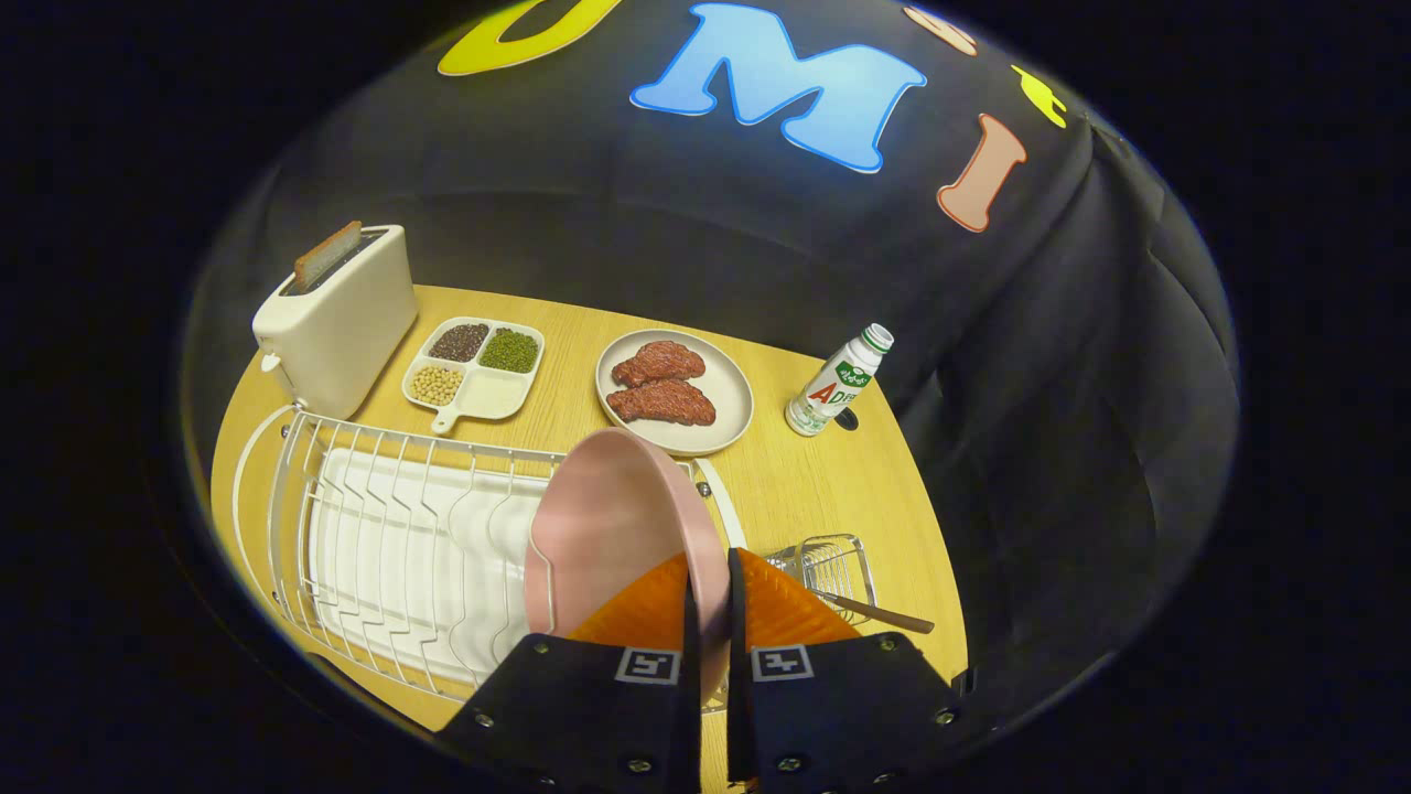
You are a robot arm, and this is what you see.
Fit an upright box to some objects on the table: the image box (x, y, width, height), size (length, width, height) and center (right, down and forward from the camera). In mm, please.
1. white divided plate: [402, 316, 144, 118]; [184, 149, 16]; [-280, -24, 345] mm

